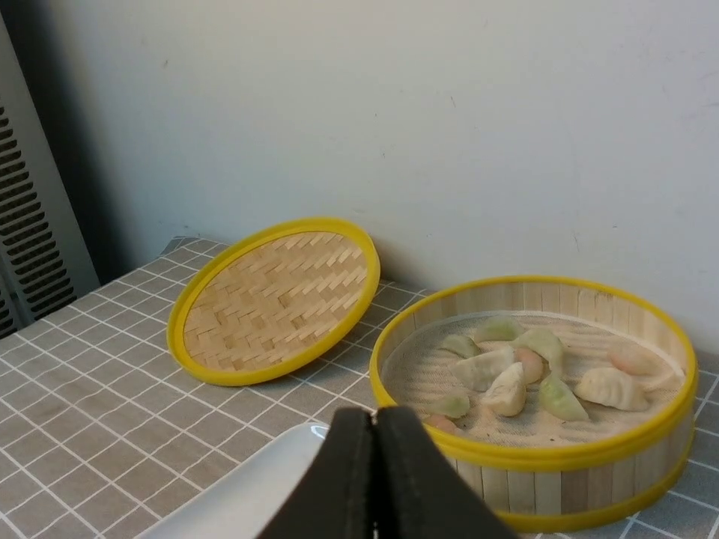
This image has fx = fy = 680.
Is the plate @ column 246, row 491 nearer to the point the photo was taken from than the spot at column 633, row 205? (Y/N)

Y

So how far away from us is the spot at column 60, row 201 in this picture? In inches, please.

45.4

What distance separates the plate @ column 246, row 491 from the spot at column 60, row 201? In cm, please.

85.9

